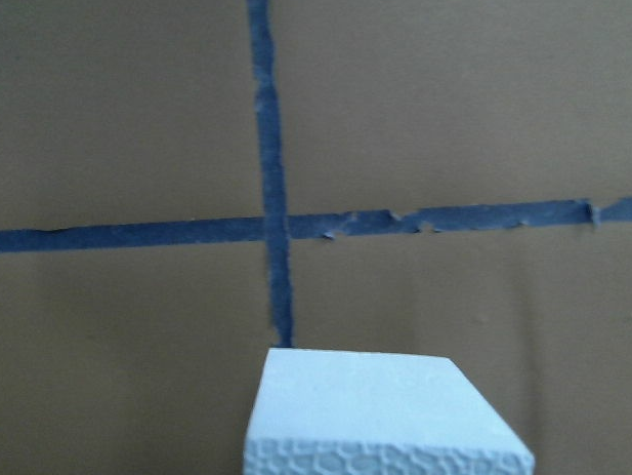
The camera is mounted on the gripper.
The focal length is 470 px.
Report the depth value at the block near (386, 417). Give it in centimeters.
10.4 cm
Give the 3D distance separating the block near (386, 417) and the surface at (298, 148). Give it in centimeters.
12.1 cm
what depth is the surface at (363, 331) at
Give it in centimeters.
19.4 cm
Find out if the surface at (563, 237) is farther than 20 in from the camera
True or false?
false
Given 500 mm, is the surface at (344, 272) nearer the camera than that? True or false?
true
